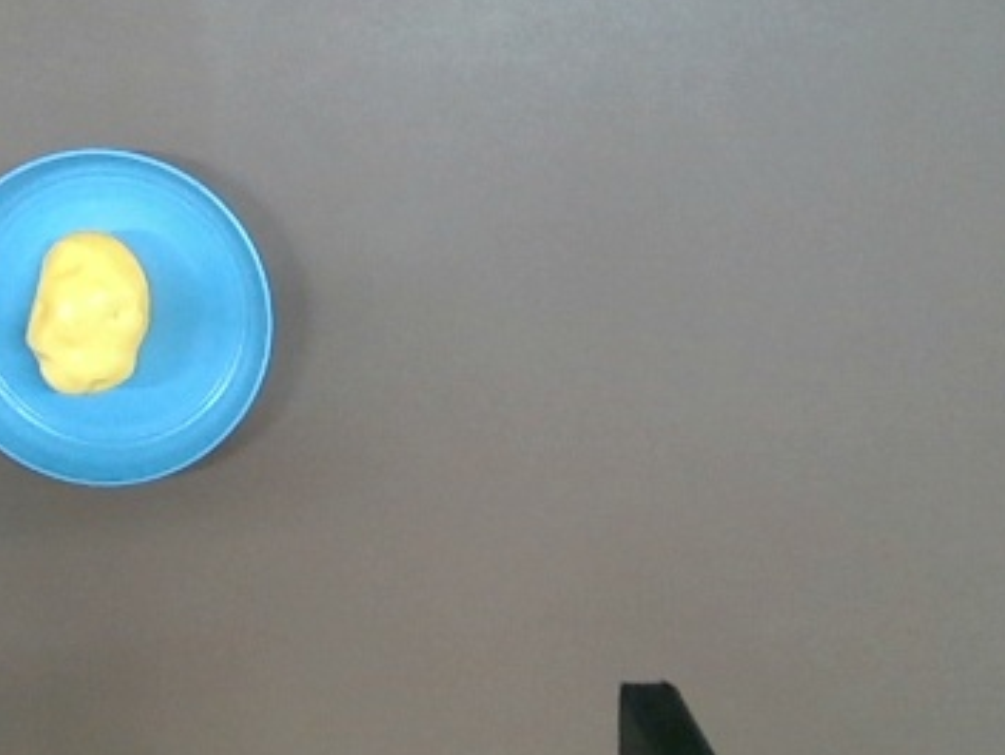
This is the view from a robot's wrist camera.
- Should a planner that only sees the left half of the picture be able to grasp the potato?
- yes
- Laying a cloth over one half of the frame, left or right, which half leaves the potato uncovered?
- right
